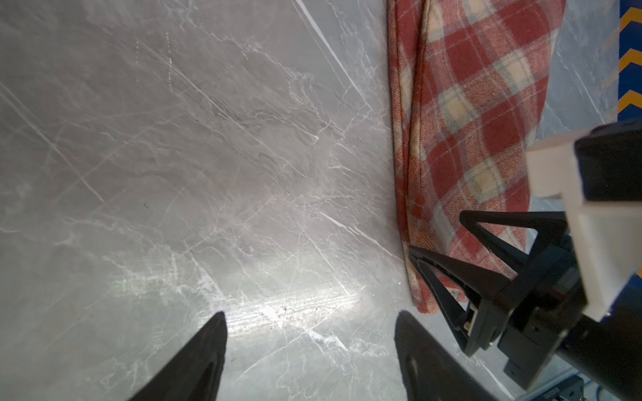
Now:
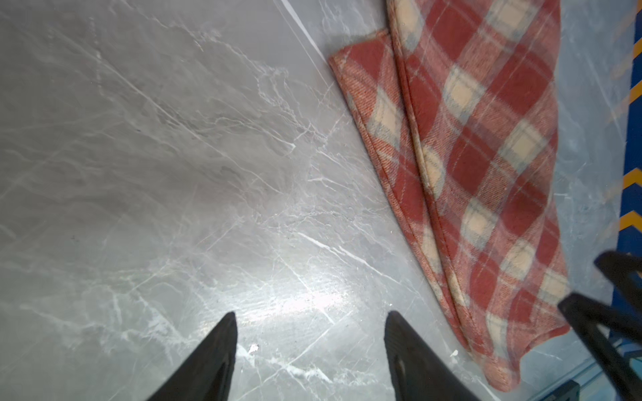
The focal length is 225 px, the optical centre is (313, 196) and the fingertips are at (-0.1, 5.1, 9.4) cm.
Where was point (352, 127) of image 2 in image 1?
[365, 124]
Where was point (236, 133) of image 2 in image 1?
[271, 125]
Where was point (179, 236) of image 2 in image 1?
[224, 208]
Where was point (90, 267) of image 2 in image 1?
[156, 229]
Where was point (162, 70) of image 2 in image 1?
[216, 73]
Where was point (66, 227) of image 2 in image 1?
[140, 195]
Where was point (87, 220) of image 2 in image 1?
[156, 190]
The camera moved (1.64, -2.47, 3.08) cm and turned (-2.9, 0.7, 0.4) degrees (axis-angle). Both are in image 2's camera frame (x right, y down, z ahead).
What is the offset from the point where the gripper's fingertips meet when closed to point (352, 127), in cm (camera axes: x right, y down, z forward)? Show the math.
In image 1: (365, 124)
Lens distortion: small, but non-square pixels can throw off triangulation
Estimated depth ≈ 20.2 cm
Right of the camera ≈ 3.5 cm
Down from the camera ≈ -5.8 cm
Offset = (right, down, depth) - fingertips = (3.5, -5.8, 20.2) - (-0.1, 5.1, 9.4) = (3.6, -10.9, 10.8) cm
If I closed now, would that point be between the fingertips? no
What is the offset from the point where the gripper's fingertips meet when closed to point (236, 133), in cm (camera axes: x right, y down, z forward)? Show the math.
In image 1: (271, 125)
Lens distortion: small
Without the rotation = (271, 125) rotated by (2.9, -0.7, -0.4) degrees = (267, 112)
Disparity in x = 267 - 236 = 31 px
Pixels from centre = 267 - 313 = -46 px
Depth = (focal length × move right - pixels from centre × move ahead) / disparity = (225 × 1.64 - (-46) × 3.08) / 31 = (369 - (-141.68)) / 31 = 510.68 / 31 = 16.5 cm
Right of the camera ≈ -5.6 cm
Down from the camera ≈ -4.3 cm
Offset = (right, down, depth) - fingertips = (-5.6, -4.3, 16.5) - (-0.1, 5.1, 9.4) = (-5.5, -9.4, 7.1) cm
If I closed now, would that point be between the fingertips? no
